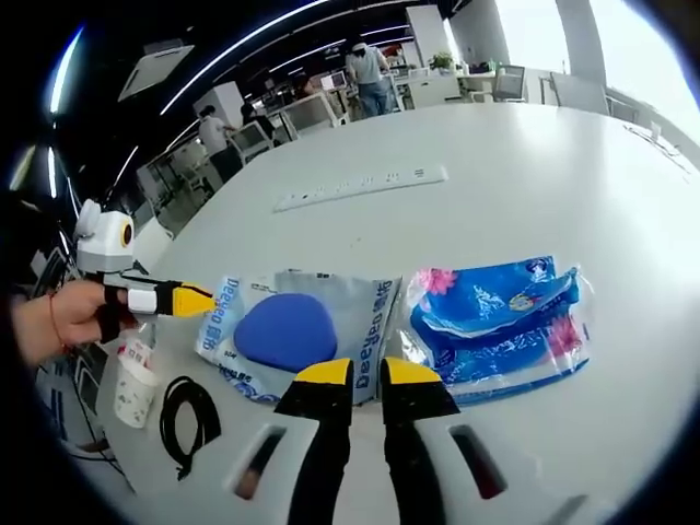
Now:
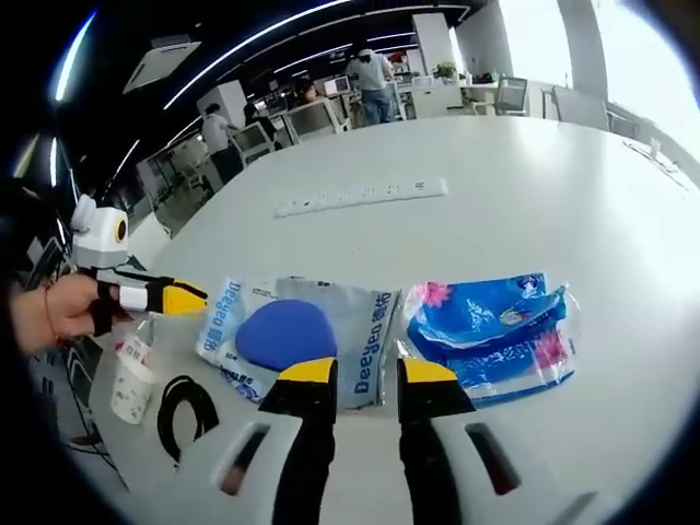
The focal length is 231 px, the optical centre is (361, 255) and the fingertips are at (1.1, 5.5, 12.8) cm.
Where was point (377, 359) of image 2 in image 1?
[377, 350]
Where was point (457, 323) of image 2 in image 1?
[464, 311]
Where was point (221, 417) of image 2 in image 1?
[222, 416]
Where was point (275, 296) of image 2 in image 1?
[273, 291]
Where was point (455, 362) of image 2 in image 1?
[463, 353]
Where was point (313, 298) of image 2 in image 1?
[312, 290]
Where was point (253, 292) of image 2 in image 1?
[251, 287]
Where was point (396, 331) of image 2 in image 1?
[398, 321]
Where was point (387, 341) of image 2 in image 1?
[388, 331]
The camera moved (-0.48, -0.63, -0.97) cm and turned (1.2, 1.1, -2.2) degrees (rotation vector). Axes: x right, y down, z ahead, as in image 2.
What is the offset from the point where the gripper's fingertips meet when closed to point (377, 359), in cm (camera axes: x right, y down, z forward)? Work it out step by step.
In image 1: (377, 350)
Lens distortion: small
Corrected for the turn = (377, 350) rotated by (-1.2, -1.1, 2.2) degrees = (369, 356)
Shift in x = 369 - 377 = -8 px, too small to triangulate
Depth ~ 14.5 cm
Right of the camera ~ 1.1 cm
Down from the camera ~ 7.1 cm
From the fingertips = (right, down, depth) - fingertips = (1.1, 7.1, 14.5) - (1.1, 5.5, 12.8) = (0.0, 1.6, 1.7) cm
Would the fingertips close on that exact spot? no
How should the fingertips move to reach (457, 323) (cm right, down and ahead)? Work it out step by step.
In image 1: (464, 311)
Lens distortion: small
Corrected for the turn = (464, 311) rotated by (-1.2, -1.1, 2.2) degrees = (457, 319)
Shift in y = 319 - 323 = -4 px, too small to triangulate
Depth ~ 16.5 cm
Right of the camera ~ 7.5 cm
Down from the camera ~ 5.4 cm
From the fingertips = (right, down, depth) - fingertips = (7.5, 5.4, 16.5) - (1.1, 5.5, 12.8) = (6.4, -0.1, 3.7) cm
Would the fingertips close on that exact spot? no
